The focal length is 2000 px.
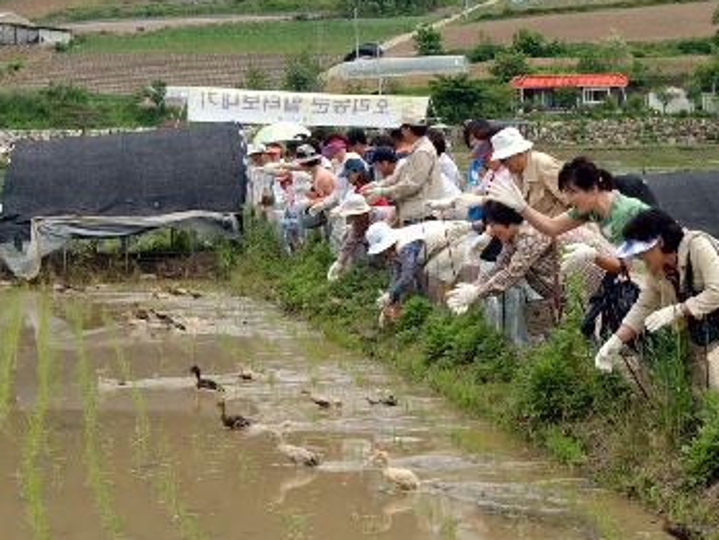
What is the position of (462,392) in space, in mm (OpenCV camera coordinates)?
(605, 719, 11734)

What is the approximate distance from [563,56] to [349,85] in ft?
25.4

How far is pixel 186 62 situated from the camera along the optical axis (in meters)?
67.1

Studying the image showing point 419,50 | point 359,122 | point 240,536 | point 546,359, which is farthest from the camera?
point 419,50

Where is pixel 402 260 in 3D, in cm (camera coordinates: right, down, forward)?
(31, -7, 1434)

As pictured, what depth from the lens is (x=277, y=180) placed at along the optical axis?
70.1 ft

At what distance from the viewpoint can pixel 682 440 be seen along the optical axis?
9.14m

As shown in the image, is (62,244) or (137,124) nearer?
(62,244)

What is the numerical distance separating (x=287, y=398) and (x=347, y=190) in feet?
19.3

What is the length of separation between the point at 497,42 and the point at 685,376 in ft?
189

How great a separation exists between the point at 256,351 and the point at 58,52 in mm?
59623

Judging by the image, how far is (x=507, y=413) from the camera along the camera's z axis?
35.7 ft

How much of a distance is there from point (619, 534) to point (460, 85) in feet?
139

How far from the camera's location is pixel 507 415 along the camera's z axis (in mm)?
10858

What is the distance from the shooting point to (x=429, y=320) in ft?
44.0

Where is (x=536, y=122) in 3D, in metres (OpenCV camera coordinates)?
(4.11, -3.42, 46.32)

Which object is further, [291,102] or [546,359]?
[291,102]

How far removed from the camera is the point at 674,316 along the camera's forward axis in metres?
8.80

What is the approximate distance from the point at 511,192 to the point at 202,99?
17.5 meters

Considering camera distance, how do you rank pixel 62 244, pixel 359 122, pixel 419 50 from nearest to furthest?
pixel 62 244 → pixel 359 122 → pixel 419 50

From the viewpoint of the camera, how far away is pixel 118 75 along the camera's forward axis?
65482 millimetres

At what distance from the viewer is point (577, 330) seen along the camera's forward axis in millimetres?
10650

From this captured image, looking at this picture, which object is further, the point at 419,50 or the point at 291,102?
the point at 419,50
